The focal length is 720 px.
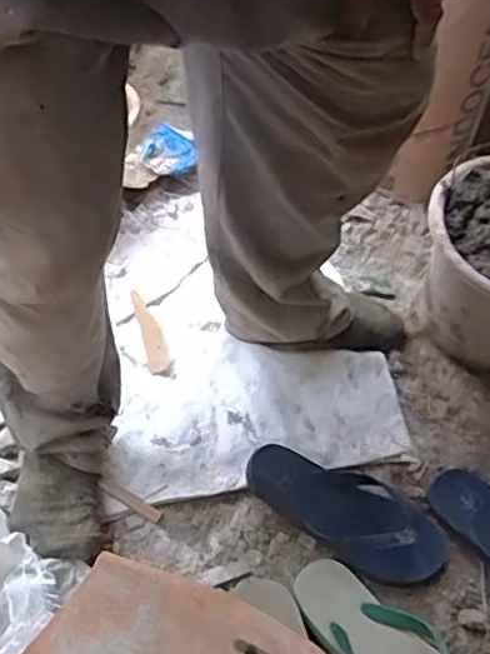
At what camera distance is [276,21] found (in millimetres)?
564

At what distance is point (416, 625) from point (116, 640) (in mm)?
330

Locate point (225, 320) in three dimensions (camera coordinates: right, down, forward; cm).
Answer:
(-3.1, -0.8, 106.3)

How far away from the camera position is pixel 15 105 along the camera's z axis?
0.487 m

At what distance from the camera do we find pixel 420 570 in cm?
84.5

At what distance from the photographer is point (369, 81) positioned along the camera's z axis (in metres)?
0.668

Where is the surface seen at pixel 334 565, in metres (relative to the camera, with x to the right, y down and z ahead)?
(0.103, 0.280, 0.839)

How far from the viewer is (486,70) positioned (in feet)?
3.716

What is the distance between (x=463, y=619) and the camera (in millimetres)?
838

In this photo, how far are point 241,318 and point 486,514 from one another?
1.334 feet

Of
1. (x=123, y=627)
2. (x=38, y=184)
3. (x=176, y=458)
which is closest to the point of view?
(x=38, y=184)

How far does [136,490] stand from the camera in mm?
869

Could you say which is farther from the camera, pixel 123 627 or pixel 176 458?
pixel 176 458

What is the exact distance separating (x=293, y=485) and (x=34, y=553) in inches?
12.38

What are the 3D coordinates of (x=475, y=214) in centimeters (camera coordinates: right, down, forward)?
(29.4, -14.3, 97.1)

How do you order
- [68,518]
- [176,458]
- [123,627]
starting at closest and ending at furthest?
[123,627]
[68,518]
[176,458]

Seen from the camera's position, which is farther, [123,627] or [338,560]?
[338,560]

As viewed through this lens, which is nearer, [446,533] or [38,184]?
[38,184]

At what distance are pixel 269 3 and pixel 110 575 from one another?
1.840 feet

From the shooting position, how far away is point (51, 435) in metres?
0.799

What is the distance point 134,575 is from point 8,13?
0.548 m

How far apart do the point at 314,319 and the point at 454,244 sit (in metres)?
0.199

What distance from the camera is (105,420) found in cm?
83.6
